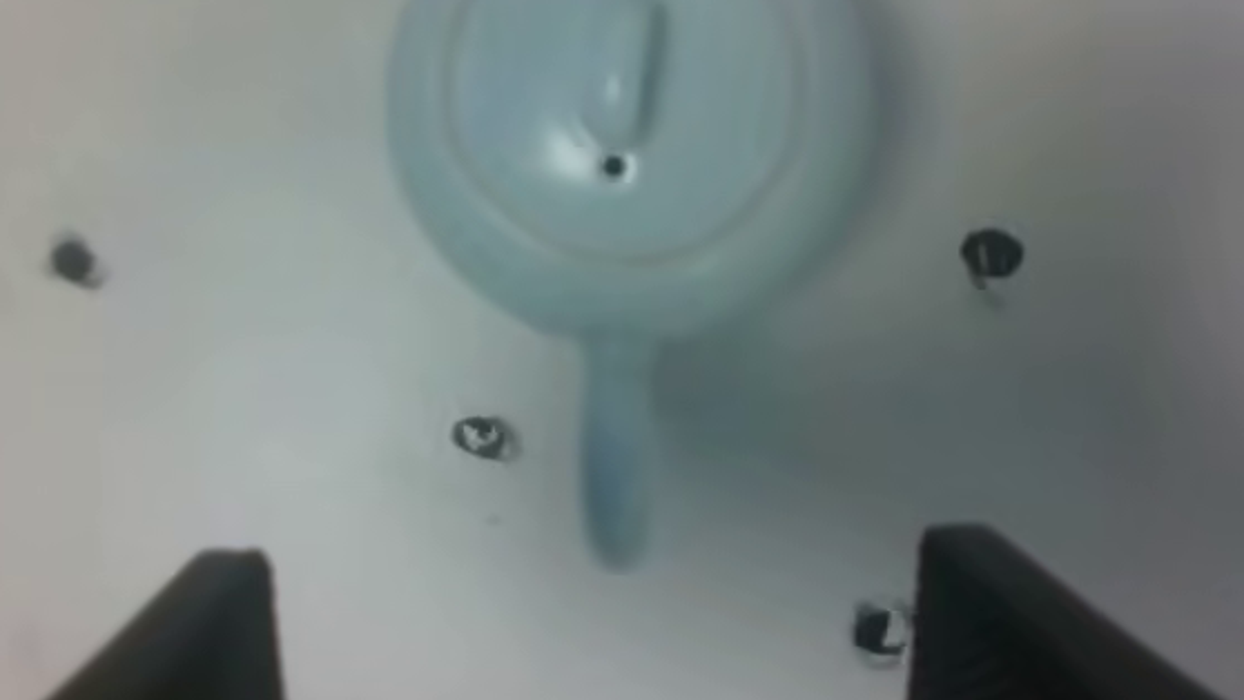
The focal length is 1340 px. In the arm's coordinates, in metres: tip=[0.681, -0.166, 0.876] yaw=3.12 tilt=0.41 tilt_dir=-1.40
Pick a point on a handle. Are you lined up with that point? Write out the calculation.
Handle: at (616, 438)
Going straight down, the gripper lands at: (610, 436)
Gap right in the image ≈ 0.001 m
Gap up in the image ≈ -0.001 m
Image right, in the arm's axes = (cos(yaw), sin(yaw)) = (cos(3.12), sin(3.12)) = (-1.000, 0.022)
Image up, in the arm's axes = (-sin(yaw), cos(yaw)) = (-0.022, -1.000)
Move = gap right · image right + gap up · image up = 0.001 · (-1.000, 0.022) + (-0.001) · (-0.022, -1.000) = (-0.001, 0.001) m
Goal = tip + move = (0.681, -0.166) + (-0.001, 0.001) = (0.680, -0.165) m
Distance to move = √((-0.001)² + 0.001²) = 0.001 m
Lined up (within 0.02 m)? 0.001 < 0.02, so yes
